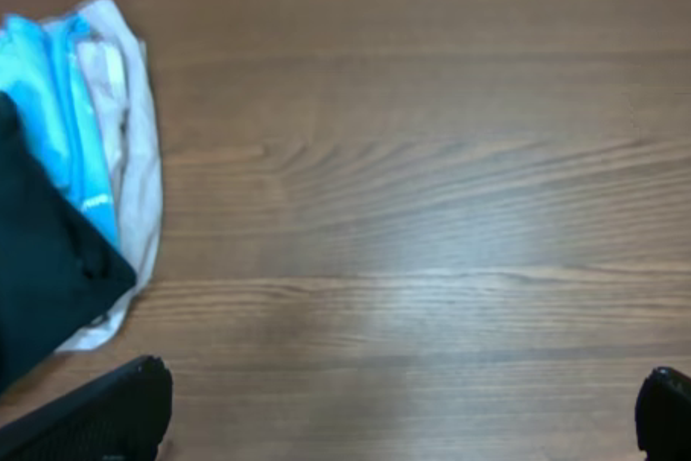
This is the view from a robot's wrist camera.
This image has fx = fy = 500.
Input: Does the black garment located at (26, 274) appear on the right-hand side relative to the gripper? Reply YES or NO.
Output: NO
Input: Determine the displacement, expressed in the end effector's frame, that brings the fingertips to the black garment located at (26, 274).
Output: 0.247 metres to the left / 0.106 metres down / 0.195 metres forward
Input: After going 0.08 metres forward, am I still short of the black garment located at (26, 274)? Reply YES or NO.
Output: YES
